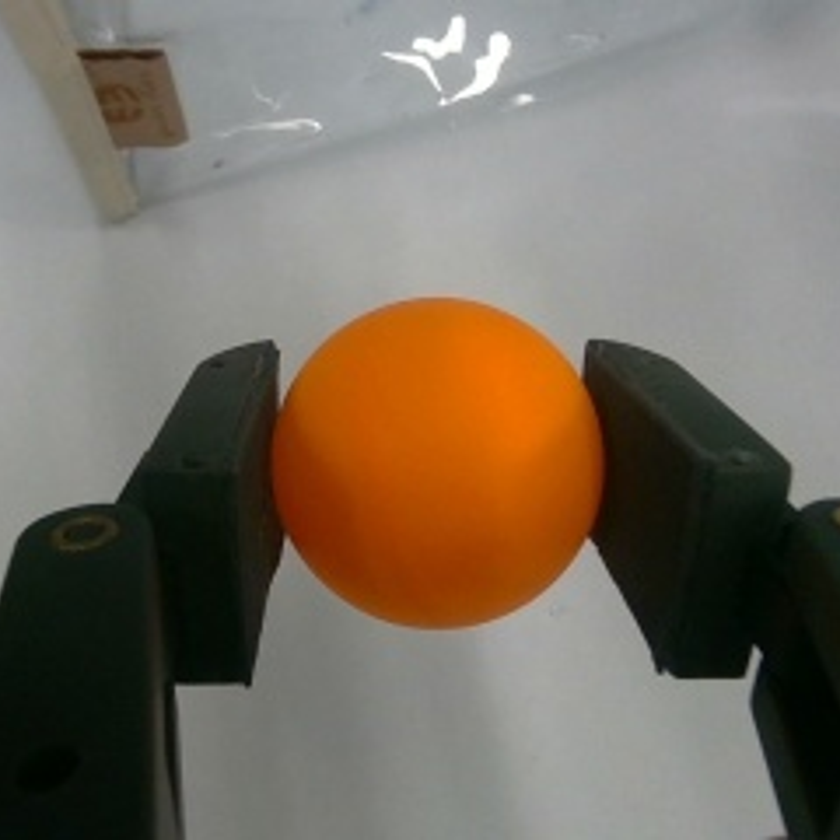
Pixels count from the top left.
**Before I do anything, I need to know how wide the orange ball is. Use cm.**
4 centimetres

